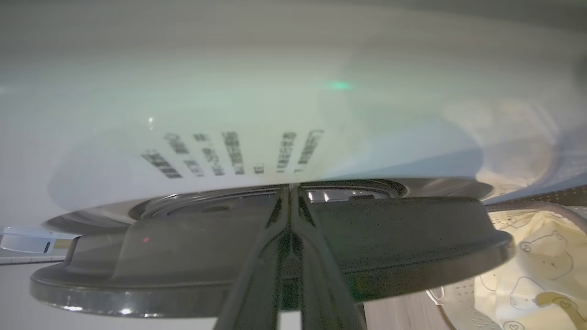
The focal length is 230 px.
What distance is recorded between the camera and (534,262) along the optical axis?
11.12 inches

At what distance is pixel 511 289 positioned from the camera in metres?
0.271

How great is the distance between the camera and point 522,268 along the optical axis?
282 millimetres

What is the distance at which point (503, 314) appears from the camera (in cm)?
29.2

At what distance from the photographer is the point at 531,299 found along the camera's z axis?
258 mm
